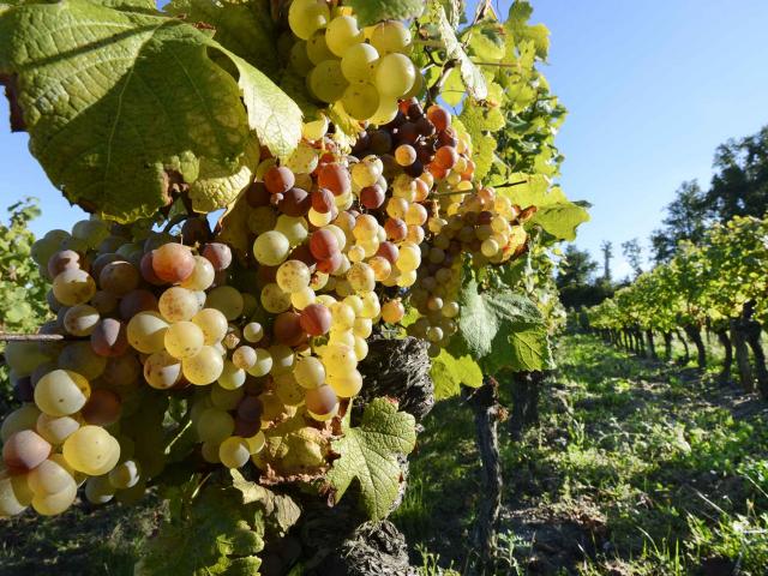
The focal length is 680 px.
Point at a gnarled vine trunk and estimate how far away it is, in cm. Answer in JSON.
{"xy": [489, 468], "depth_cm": 154.1}
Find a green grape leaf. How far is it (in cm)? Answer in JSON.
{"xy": [373, 456], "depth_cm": 40.4}
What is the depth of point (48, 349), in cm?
29.3
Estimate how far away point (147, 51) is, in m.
0.277
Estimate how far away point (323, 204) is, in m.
0.327
